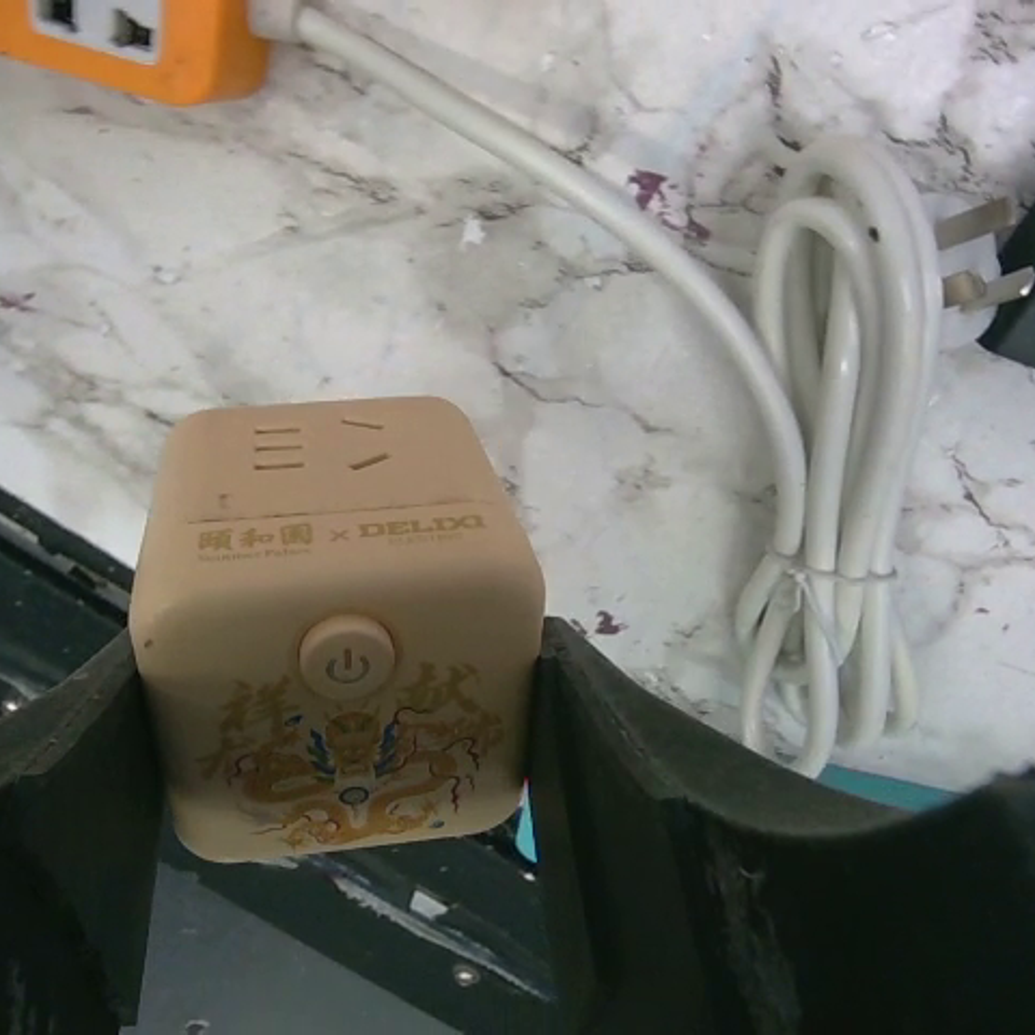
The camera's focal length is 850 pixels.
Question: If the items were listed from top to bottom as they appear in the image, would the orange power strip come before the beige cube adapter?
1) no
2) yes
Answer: 2) yes

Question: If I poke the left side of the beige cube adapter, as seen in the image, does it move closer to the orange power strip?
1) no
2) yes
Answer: 1) no

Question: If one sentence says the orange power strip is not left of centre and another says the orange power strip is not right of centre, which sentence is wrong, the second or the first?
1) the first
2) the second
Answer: 1) the first

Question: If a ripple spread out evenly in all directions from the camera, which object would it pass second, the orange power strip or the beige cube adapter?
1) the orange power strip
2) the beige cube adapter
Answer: 1) the orange power strip

